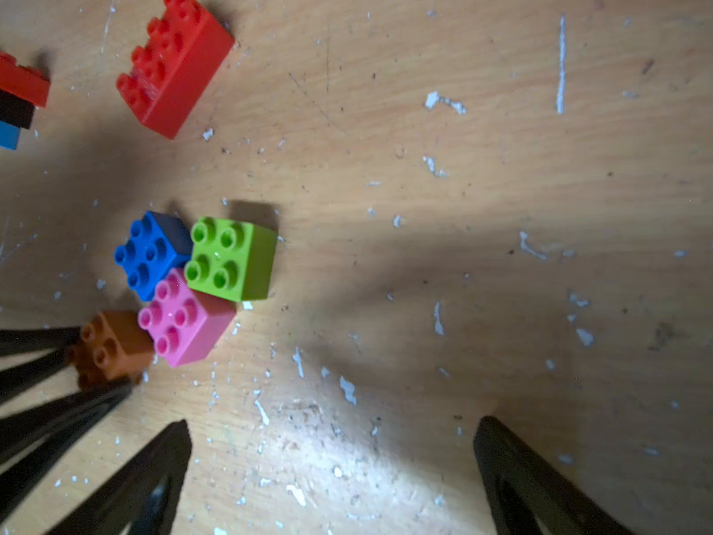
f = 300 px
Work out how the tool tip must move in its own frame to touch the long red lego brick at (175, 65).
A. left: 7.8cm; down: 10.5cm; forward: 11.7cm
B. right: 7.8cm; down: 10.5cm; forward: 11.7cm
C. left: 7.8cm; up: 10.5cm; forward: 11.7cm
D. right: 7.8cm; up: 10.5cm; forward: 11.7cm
C
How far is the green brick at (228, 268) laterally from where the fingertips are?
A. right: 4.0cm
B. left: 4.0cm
B
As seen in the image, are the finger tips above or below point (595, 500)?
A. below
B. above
B
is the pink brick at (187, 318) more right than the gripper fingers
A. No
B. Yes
A
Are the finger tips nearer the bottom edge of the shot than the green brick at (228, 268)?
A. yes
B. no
A
